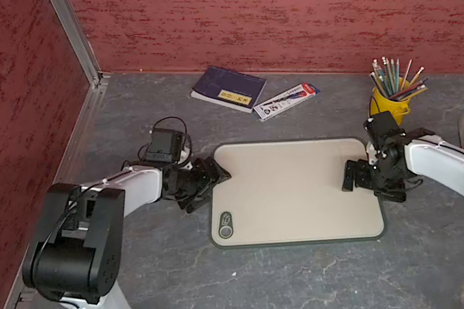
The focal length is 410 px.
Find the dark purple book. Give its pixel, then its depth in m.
(224, 88), 1.187 m
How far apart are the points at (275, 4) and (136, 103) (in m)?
0.479
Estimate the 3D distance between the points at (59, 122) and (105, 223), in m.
0.703
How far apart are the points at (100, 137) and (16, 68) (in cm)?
27.3
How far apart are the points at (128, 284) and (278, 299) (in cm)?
31.3
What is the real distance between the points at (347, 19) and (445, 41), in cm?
29.9
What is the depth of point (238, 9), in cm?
109.5
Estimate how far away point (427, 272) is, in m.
0.876
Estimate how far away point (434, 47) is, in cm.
119.6
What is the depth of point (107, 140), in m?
1.085
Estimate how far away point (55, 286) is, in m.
0.479
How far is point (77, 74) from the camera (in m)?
1.194
